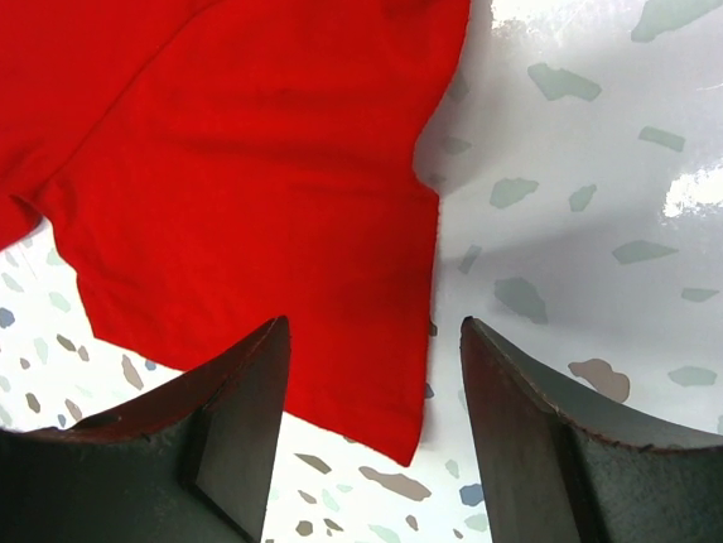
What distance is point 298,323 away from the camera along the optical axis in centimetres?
19.2

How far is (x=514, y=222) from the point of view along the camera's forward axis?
0.469 feet

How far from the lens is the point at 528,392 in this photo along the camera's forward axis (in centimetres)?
8.8

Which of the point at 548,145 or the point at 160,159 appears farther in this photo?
the point at 160,159

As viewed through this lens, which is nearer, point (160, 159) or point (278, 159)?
point (278, 159)

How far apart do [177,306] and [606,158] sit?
174 mm

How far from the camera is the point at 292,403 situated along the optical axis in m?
0.209

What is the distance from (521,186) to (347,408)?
0.110 metres

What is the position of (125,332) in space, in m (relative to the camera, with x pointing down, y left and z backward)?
(0.029, 0.111, -0.236)

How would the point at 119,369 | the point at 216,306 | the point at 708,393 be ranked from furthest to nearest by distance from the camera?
1. the point at 119,369
2. the point at 216,306
3. the point at 708,393

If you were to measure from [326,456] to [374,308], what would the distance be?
0.271 ft

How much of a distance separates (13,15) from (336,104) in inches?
5.42

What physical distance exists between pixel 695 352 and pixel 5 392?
37.6 centimetres

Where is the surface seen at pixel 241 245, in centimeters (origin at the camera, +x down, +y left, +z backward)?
(-1.0, 4.5, -18.8)

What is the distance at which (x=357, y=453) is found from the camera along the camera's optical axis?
0.208 metres

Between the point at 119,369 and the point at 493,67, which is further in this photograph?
the point at 119,369

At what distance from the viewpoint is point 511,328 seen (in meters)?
0.156

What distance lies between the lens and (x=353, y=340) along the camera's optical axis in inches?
7.21

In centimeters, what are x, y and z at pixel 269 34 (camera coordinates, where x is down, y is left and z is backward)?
(-7.1, 2.8, -14.9)

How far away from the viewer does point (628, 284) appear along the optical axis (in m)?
0.136

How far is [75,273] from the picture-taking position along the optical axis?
0.793 ft

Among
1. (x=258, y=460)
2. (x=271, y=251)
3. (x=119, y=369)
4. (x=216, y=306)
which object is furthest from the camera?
(x=119, y=369)

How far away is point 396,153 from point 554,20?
53 mm
